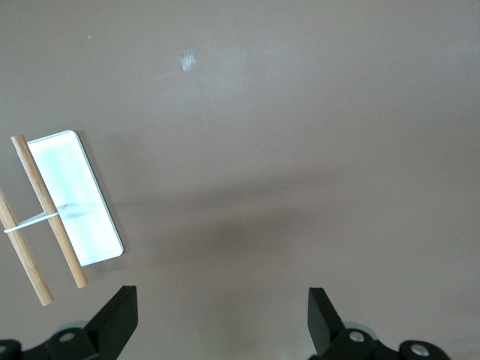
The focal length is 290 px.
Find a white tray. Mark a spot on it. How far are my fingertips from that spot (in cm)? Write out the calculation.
Where the fingertips would meet: at (224, 293), depth ~ 16.4 cm
White tray: at (58, 154), depth ~ 50.4 cm
Forward = object depth - fingertip depth = 50.4 - 16.4 = 34.0 cm
Right of the fingertips ~ -31.1 cm
Down from the fingertips ~ -11.3 cm
Total distance = sqrt(forward**2 + right**2 + down**2) = sqrt(34.0**2 + (-31.1)**2 + (-11.3)**2) = 47.4 cm
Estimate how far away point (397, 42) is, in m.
0.483
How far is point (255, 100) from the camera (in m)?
0.497
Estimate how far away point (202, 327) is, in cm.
58.6
